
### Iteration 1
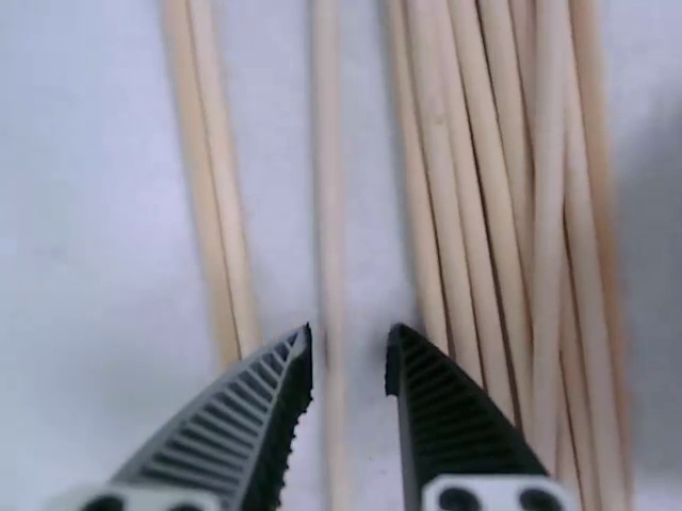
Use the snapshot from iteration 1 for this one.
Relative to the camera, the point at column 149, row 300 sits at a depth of 0.134 meters.

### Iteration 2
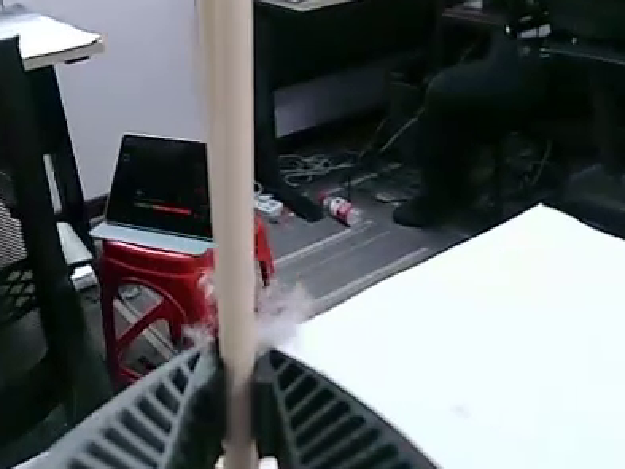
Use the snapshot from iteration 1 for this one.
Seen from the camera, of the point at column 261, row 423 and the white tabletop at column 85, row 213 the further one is the white tabletop at column 85, row 213.

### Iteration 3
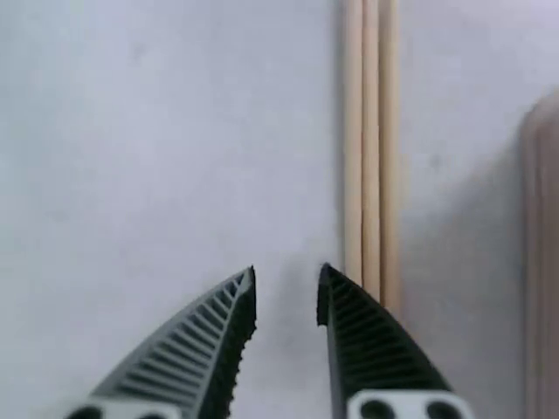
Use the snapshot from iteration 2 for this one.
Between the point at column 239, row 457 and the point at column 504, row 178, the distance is 2.178 meters.
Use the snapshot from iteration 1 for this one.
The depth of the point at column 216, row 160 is 0.121 meters.
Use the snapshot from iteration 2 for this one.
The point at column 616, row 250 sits 0.712 meters from the camera.
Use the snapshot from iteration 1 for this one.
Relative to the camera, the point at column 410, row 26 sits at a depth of 0.111 meters.
